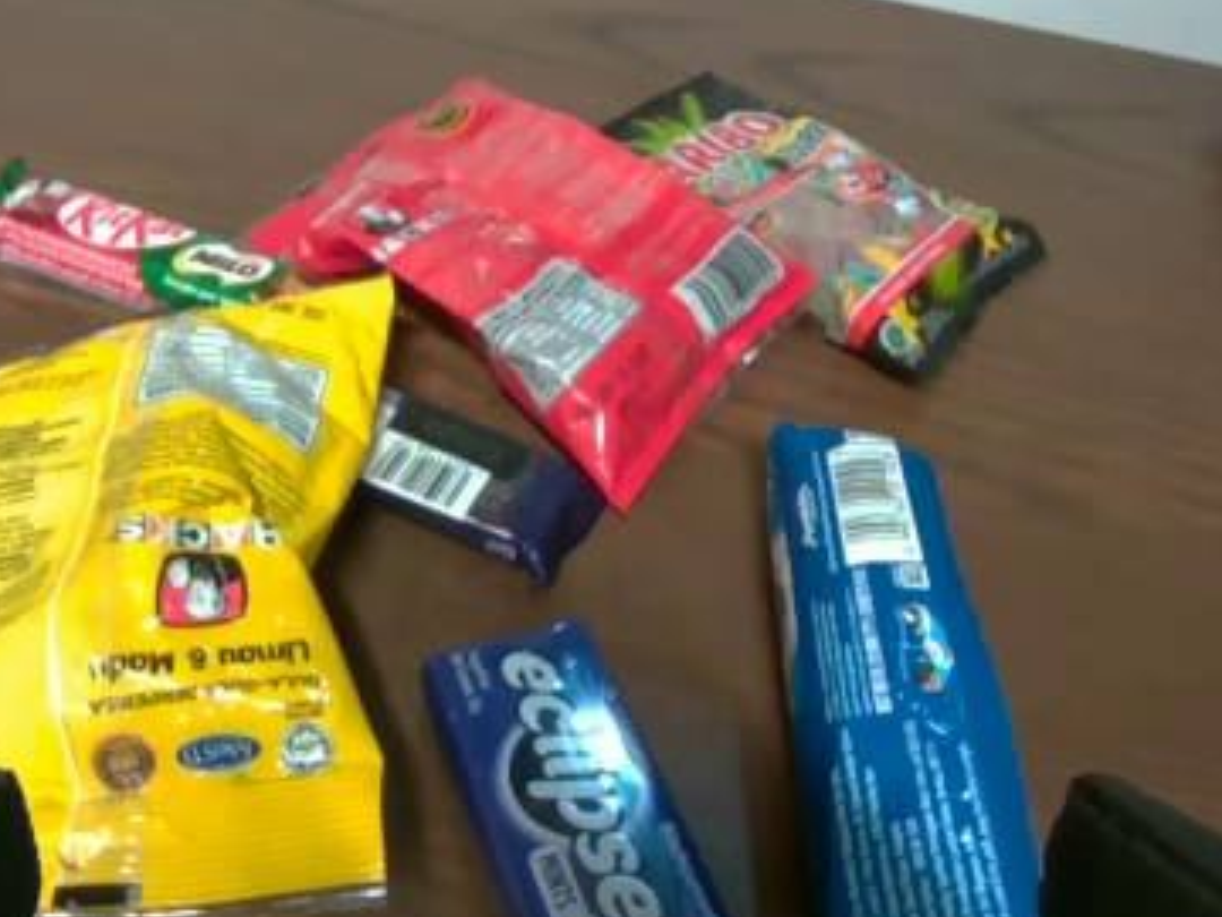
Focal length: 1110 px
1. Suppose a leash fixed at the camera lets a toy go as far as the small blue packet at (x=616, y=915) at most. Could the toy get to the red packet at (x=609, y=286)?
No.
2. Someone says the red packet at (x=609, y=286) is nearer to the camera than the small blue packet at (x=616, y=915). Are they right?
No.
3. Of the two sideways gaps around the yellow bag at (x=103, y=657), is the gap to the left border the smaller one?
Yes.
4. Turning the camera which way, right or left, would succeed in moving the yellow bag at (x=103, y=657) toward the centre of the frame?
Left.
